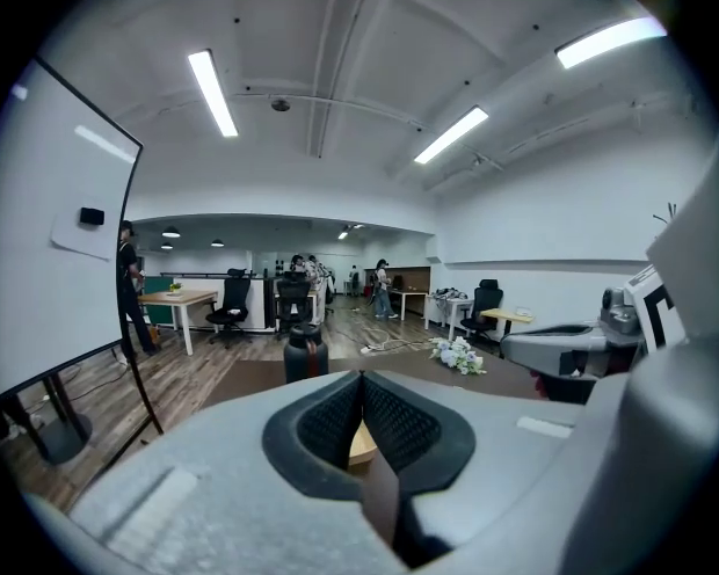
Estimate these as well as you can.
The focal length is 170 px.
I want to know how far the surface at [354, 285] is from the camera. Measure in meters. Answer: 5.911 meters.
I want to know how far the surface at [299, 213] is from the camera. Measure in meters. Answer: 2.901 meters.
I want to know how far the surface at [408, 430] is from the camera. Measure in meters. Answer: 0.070 meters.
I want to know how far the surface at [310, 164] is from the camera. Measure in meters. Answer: 2.845 meters.
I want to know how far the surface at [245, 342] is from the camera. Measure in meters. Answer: 2.424 meters.
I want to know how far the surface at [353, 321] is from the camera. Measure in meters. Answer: 4.083 meters.
